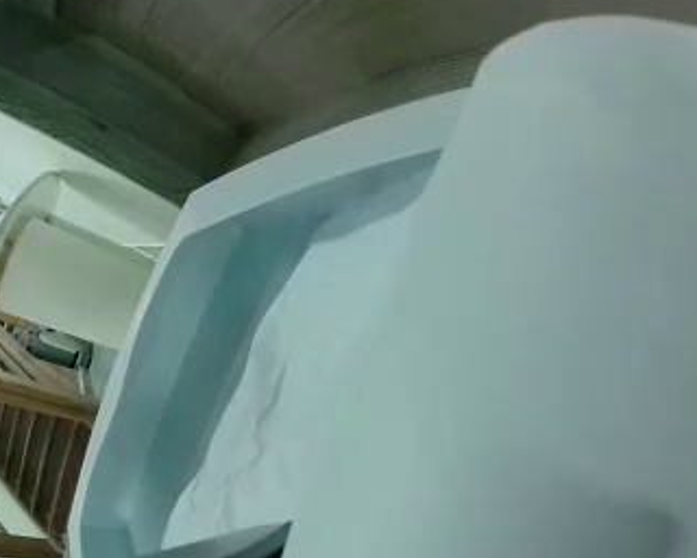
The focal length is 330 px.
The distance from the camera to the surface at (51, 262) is 68 centimetres.
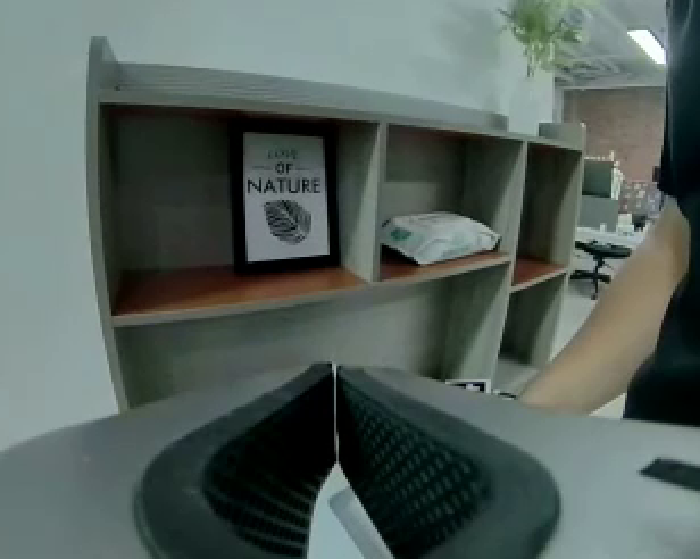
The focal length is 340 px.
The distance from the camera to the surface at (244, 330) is 52 centimetres.
